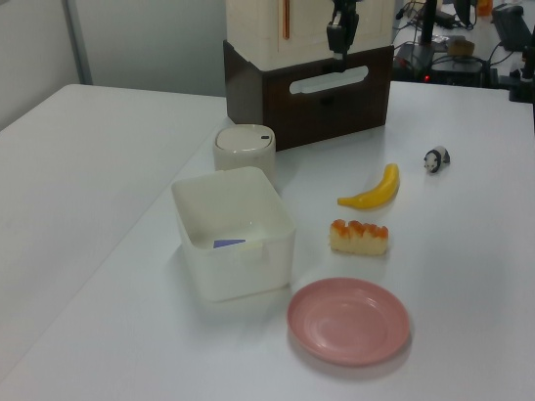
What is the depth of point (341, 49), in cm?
107.1
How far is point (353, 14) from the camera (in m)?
1.077
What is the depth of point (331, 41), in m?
1.062
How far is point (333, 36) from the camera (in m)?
1.049
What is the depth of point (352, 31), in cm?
109.1
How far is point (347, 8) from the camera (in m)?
1.049
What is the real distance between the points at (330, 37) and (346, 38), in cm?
4.2
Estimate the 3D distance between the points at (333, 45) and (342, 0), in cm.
8.1
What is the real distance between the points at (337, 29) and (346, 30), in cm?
4.4
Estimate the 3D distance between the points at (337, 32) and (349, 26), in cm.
4.5
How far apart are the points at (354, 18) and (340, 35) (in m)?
0.062
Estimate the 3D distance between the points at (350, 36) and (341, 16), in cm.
6.3
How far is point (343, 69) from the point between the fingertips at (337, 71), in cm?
1.4
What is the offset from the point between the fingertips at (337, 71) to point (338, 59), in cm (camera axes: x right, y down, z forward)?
-0.3, -1.7, -2.3
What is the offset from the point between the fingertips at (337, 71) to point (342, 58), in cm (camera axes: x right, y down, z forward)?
0.5, -1.9, -2.2
